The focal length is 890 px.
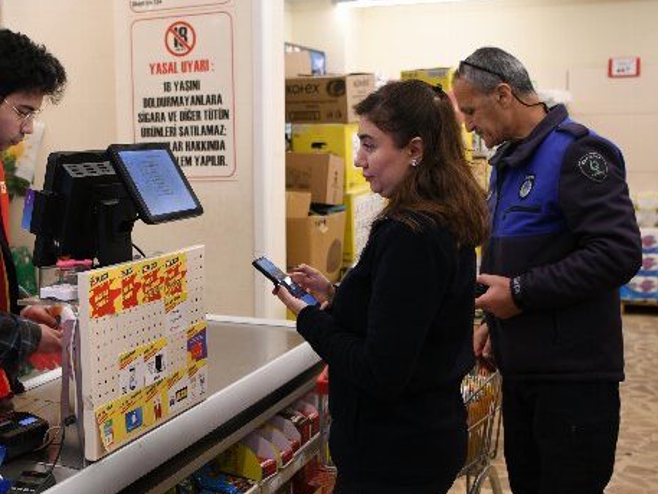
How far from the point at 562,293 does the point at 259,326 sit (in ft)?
3.23

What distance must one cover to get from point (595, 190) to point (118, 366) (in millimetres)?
1528

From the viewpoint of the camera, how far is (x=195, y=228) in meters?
3.97

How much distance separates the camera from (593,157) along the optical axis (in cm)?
265

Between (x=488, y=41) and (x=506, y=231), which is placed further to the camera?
(x=488, y=41)

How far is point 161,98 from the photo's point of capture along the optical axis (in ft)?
12.9

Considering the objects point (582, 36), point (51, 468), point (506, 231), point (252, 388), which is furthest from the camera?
point (582, 36)

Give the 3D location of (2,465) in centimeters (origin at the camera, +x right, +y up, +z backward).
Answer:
(-65, -43, -171)

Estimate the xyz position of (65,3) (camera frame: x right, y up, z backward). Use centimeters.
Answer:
(-134, 124, -450)

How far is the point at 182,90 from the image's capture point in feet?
12.8

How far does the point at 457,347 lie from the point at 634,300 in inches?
296

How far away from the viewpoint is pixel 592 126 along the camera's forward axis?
11662 millimetres

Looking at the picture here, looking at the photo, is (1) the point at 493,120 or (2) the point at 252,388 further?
(1) the point at 493,120

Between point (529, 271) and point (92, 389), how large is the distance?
1488 mm

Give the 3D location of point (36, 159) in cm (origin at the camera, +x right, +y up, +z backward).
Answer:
(-157, 48, -472)

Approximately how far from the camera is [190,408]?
2.05m

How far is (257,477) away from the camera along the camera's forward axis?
2.36 meters

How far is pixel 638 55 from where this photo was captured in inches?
478

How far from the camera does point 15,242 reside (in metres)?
4.91

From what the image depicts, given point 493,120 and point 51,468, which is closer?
point 51,468

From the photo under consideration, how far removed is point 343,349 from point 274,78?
7.14 feet

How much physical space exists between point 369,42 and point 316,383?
11454 mm

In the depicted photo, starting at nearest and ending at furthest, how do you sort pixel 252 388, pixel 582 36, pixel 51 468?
pixel 51 468
pixel 252 388
pixel 582 36
